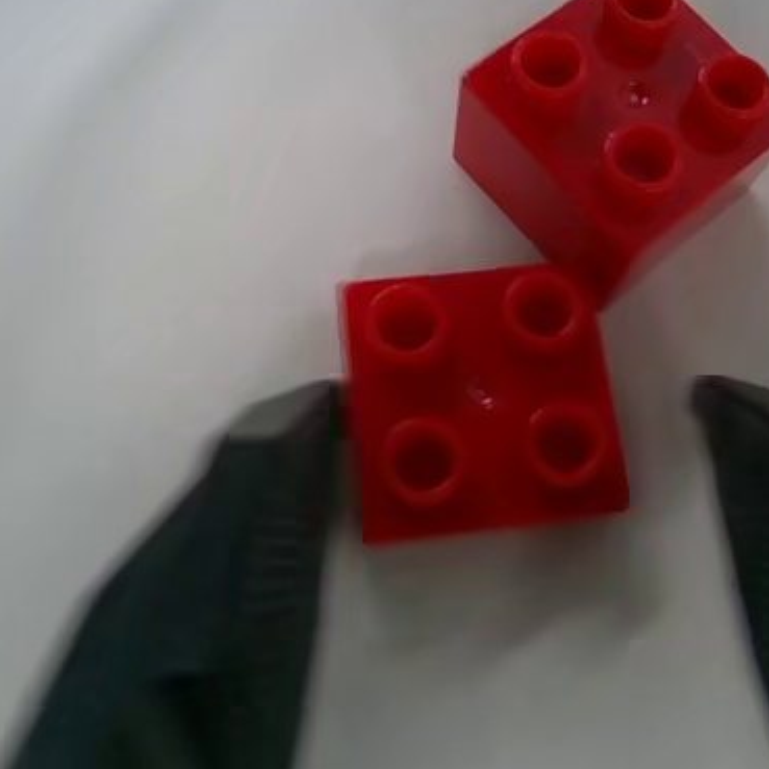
what is distance of the small red studded block located at x=480, y=392 to the camera
A. 0.201 m B. 0.094 m
B. 0.094 m

Test: the small red studded block located at x=480, y=392 width greater than 0.01 m?
A. Yes B. No
A. Yes

